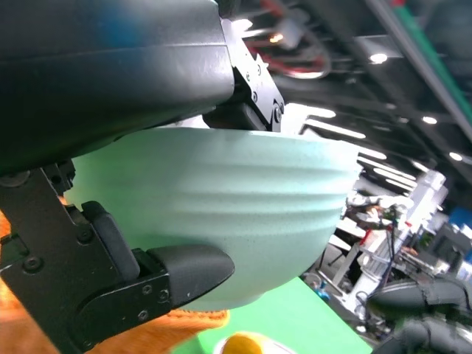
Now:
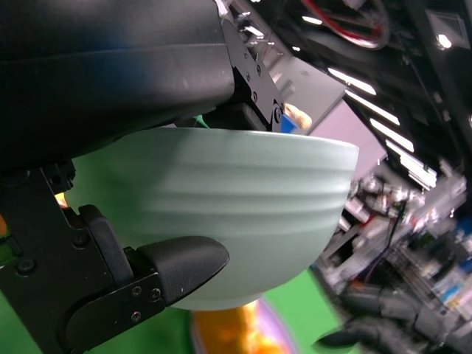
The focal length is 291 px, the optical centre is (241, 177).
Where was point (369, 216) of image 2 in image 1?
[365, 230]
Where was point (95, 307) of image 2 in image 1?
on the gripper
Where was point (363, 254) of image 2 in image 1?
[372, 270]
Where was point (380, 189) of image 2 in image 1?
[366, 200]
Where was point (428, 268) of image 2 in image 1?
[438, 266]
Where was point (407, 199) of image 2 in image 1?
[395, 203]
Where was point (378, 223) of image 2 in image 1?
[376, 233]
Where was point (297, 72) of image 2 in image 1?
hidden
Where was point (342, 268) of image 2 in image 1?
[356, 290]
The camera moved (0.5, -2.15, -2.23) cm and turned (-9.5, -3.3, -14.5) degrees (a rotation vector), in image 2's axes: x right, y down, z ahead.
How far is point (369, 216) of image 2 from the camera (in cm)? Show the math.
Match in image 1: (365, 230)
Lens distortion: small
Corrected for the turn = (365, 230) rotated by (9.5, 3.3, 14.5) degrees = (370, 214)
Shift in y = 214 - 216 = -2 px, too small to triangulate
Depth by eye ~ 285.6 cm
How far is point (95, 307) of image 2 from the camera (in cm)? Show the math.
Match in image 1: it moves with the camera, so can't triangulate
Depth by eye ~ 6.6 cm
